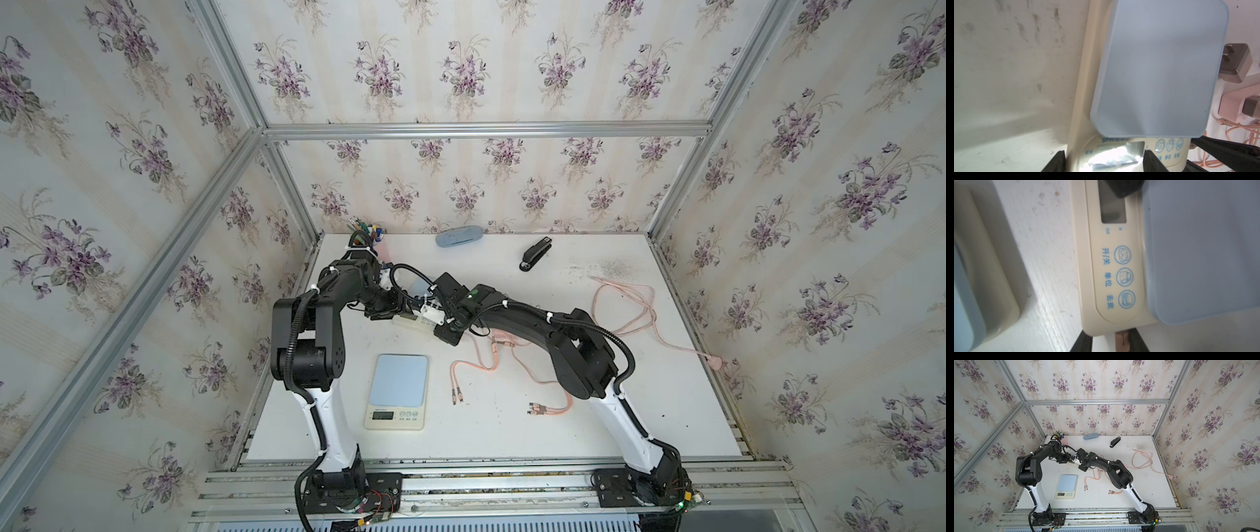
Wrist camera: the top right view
Question: Gripper needs to go left or right to reach the power strip at <1241, 99>?
(A) right
(B) left
Answer: (A)

Question: How far is the power strip at <1241, 99> beyond where the jaws currently end, along the gripper axis?
(A) 6.5 in
(B) 3.0 in
(C) 9.6 in
(D) 4.4 in
Answer: (D)

